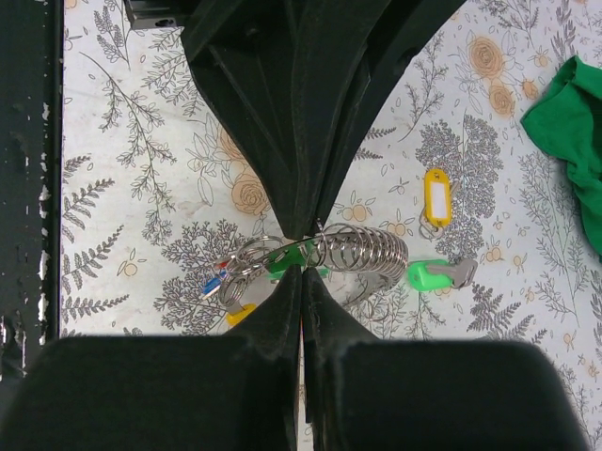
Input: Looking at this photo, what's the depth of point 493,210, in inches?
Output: 12.4
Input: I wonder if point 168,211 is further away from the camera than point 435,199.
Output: No.
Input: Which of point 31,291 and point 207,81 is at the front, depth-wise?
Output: point 207,81
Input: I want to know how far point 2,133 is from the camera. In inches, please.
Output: 8.2
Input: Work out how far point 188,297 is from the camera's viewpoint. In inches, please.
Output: 9.1
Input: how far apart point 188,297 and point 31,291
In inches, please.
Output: 3.4
